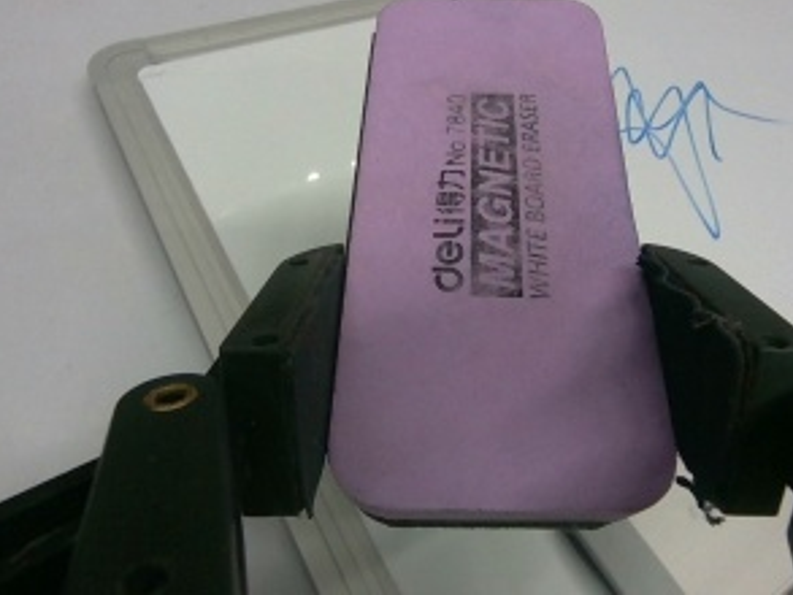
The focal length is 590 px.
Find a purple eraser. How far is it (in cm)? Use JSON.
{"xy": [502, 425], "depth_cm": 8.4}
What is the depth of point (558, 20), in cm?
13.1
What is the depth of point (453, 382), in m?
0.086
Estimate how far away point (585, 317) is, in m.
0.091
